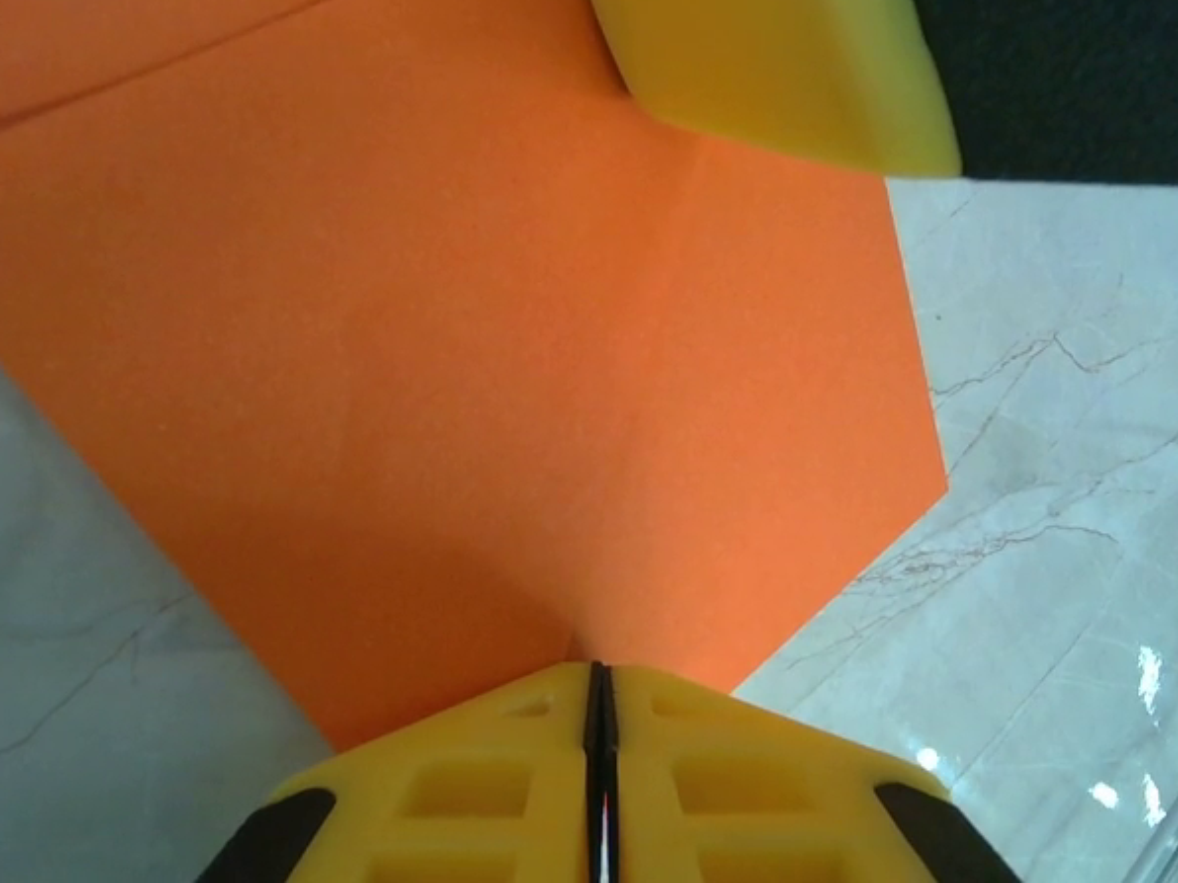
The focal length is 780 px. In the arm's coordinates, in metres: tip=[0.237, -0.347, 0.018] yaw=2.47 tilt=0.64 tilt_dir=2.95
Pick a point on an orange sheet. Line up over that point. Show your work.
Orange sheet: pixel (483, 374)
Spot straight below the gripper: (594, 700)
Error right in the image: about -0.014 m
Error up in the image: about 0.040 m
Image right, in the arm's axes = (cos(yaw), sin(yaw)) = (cos(2.47), sin(2.47)) = (-0.783, 0.622)
Image up, in the arm's axes = (-sin(yaw), cos(yaw)) = (-0.622, -0.783)
Move = error right * image right + error up * image up = -0.014 * (-0.783, 0.622) + 0.040 * (-0.622, -0.783) = (-0.014, -0.040) m
New position = tip + move = (0.237, -0.347) + (-0.014, -0.040) = (0.223, -0.387) m
Length of the move = sqrt((-0.014)^2 + (-0.040)^2) = 0.042 m
Already lined up (within 0.02 m)? 0.042 >= 0.02, so no
